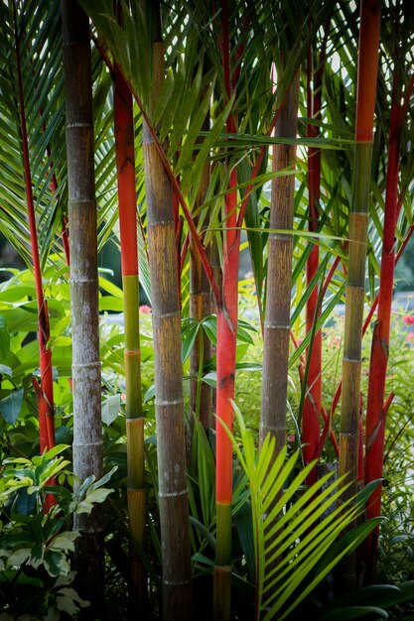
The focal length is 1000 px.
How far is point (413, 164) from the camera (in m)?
2.464
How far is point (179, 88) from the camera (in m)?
2.021
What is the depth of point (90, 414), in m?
2.262
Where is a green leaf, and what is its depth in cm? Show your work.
Location: (189, 339)
Endpoints: (183, 363), (194, 321)
Span in the image = sqrt((194 - 183)**2 + (363 - 321)**2) = 43 px
Actual span ~ 10.6 cm
Distance from the camera = focal length * actual span / span in the image = 1000 * 10.6 / 43 = 246.5 cm
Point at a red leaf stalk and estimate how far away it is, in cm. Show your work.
Location: (381, 317)
Endpoints: (373, 552), (397, 83)
Span in the image = sqrt((397 - 373)**2 + (552 - 83)**2) = 470 px
Actual span ~ 114.7 cm
Distance from the camera = focal length * actual span / span in the image = 1000 * 114.7 / 470 = 244.0 cm
